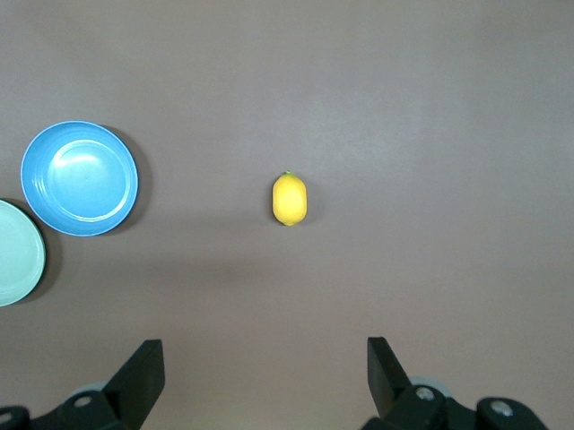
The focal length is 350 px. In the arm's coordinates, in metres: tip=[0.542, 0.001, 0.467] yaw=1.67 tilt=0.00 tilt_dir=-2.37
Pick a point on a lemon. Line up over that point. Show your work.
Lemon: pixel (289, 199)
Where the gripper would land: (280, 222)
Offset right in the picture ≈ 0.015 m
Offset up in the picture ≈ 0.042 m
Picture right, in the arm's axes = (cos(yaw), sin(yaw)) = (cos(1.67), sin(1.67)) = (-0.099, 0.995)
Picture up, in the arm's axes = (-sin(yaw), cos(yaw)) = (-0.995, -0.099)
Move = offset right × picture right + offset up × picture up = 0.015 × (-0.099, 0.995) + 0.042 × (-0.995, -0.099) = (-0.043, 0.011) m
Target = tip + move = (0.542, 0.001) + (-0.043, 0.011) = (0.499, 0.012) m
Length of the move = √((-0.043)² + 0.011²) = 0.044 m
Already lined up (within 0.02 m)? 0.044 ≥ 0.02, so no
